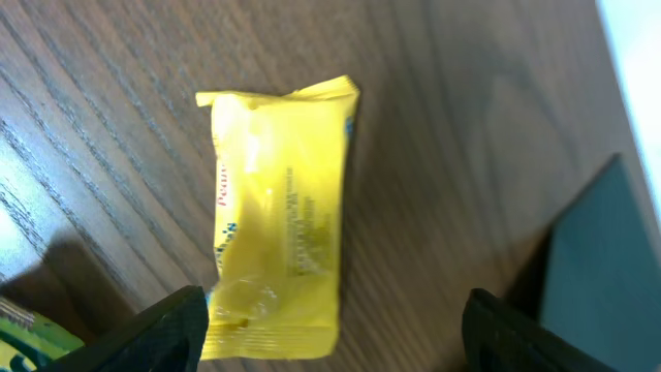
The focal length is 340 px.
Knock the green packet located at (35, 341) into the yellow Apollo packet located at (281, 134): which way does the yellow Apollo packet located at (281, 134) go on camera, left or right? Return JSON.
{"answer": "right"}
Which half of the picture would contain the green packet located at (35, 341), right or left, after a flip that keeps the left and right edges where they are? Return JSON.
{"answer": "left"}
